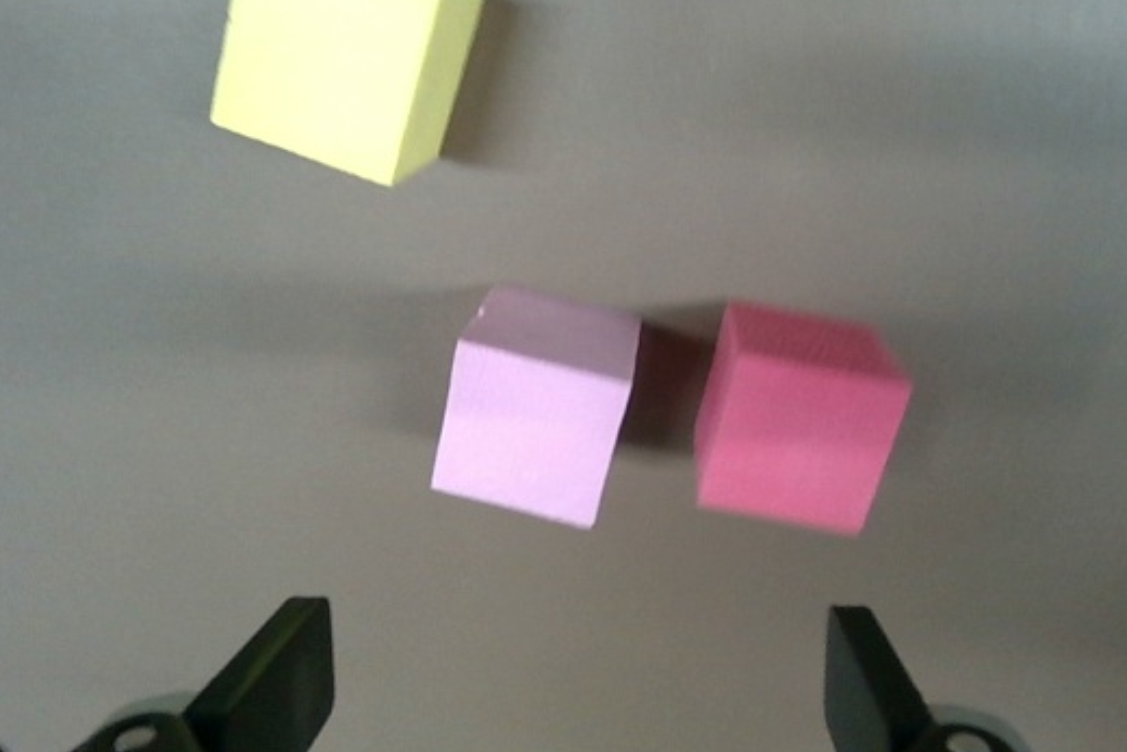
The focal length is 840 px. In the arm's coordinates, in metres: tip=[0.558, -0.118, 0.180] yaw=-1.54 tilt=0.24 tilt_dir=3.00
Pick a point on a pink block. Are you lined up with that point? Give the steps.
Pink block: at (807, 393)
Where the gripper would land: (617, 396)
Gap right in the image: about 0.064 m
Gap up in the image: about 0.000 m
Image right, in the arm's axes = (cos(yaw), sin(yaw)) = (cos(-1.54), sin(-1.54)) = (0.031, -1.000)
Image up, in the arm's axes = (-sin(yaw), cos(yaw)) = (1.000, 0.031)
Move = gap right * image right + gap up * image up = 0.064 * (0.031, -1.000) + 0.000 * (1.000, 0.031) = (0.002, -0.064) m
Target = tip + move = (0.558, -0.118) + (0.002, -0.064) = (0.560, -0.182) m
Distance to move = sqrt(0.002^2 + (-0.064)^2) = 0.064 m
Lined up (within 0.02 m)? 0.064 >= 0.02, so no
